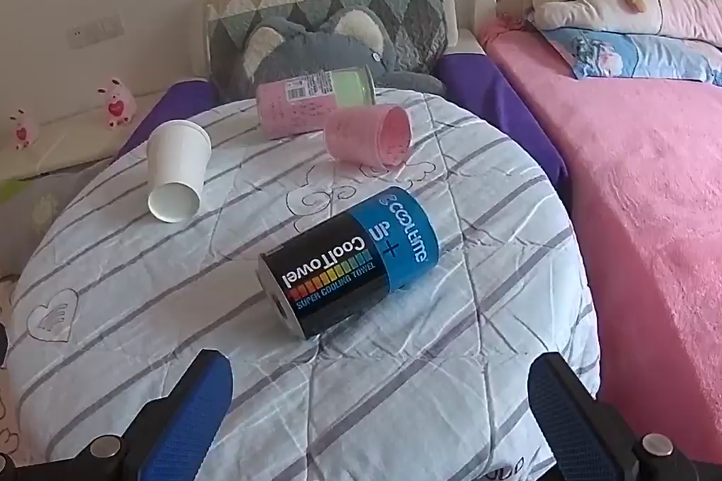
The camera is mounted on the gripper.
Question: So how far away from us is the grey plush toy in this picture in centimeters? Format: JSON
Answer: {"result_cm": 100.8}

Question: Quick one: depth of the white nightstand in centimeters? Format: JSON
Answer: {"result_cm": 121.3}

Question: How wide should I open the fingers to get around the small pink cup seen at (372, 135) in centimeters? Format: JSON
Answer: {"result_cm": 5.9}

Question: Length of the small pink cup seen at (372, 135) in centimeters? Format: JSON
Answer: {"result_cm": 8.9}

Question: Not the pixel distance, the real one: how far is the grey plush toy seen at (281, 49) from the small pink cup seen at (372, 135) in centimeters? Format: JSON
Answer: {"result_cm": 75.8}

